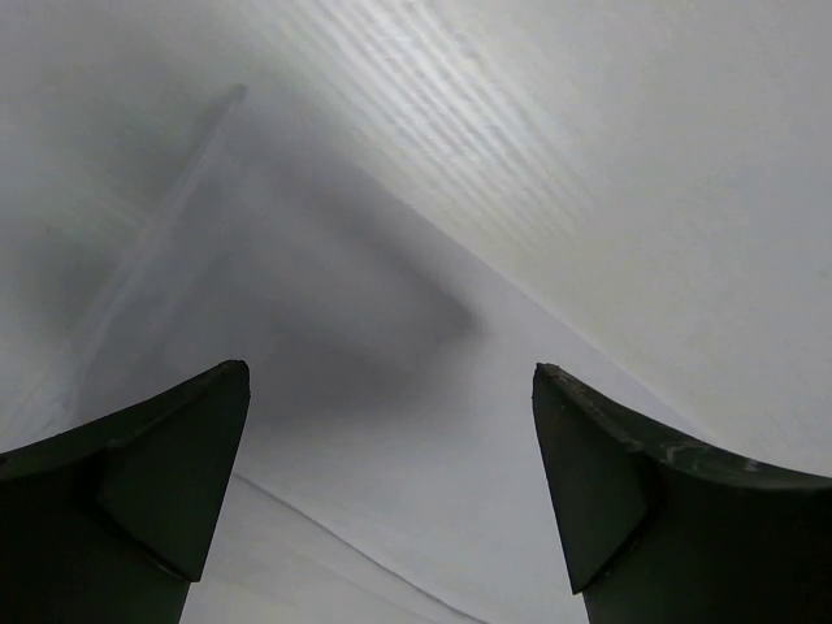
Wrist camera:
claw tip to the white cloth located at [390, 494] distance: 92 mm
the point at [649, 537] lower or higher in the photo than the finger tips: lower
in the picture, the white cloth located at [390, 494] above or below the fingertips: below
